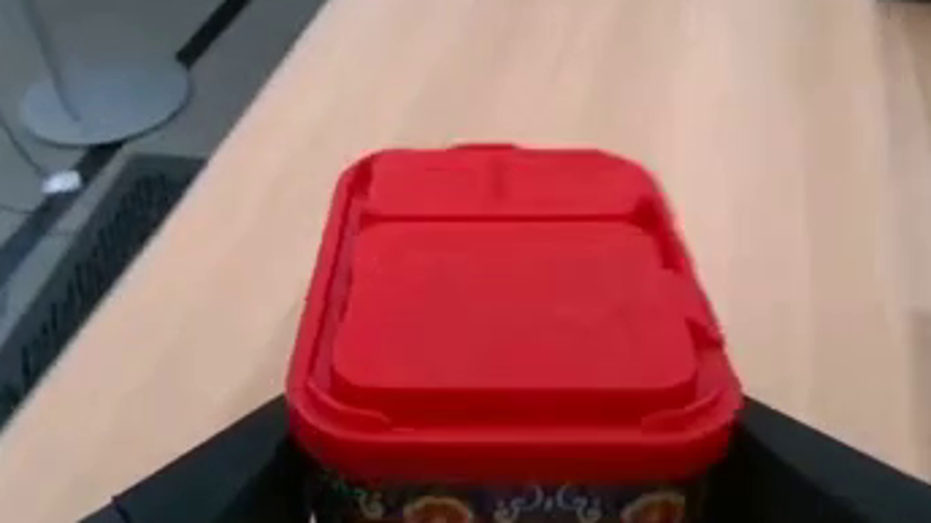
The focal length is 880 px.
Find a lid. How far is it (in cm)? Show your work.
Position in the image: (512, 348)
Edges: (304, 314), (710, 314)
Apparent size = 710 - 304 = 406 px
True size ~ 4.1 cm
Distance = focal length * true size / apparent size = 880 * 4.1 / 406 = 8.9 cm
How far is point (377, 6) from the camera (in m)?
0.338
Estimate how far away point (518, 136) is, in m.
0.275
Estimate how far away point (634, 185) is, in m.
0.107
